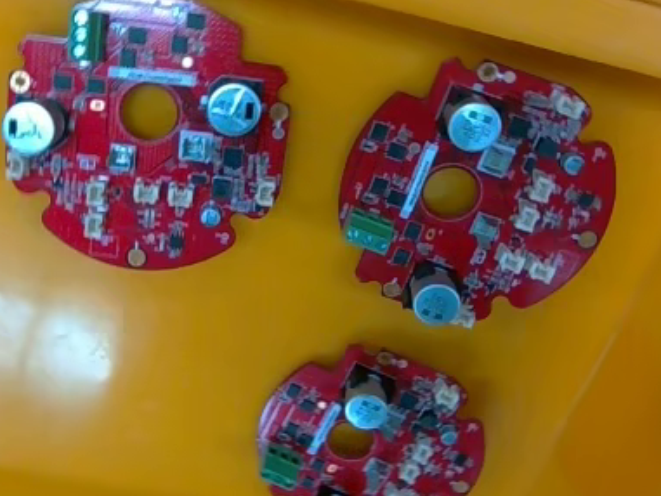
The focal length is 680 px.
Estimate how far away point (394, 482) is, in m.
0.283
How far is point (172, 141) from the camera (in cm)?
22.4
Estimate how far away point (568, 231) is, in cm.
23.3
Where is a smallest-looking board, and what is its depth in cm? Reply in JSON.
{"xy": [370, 446], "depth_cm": 28.3}
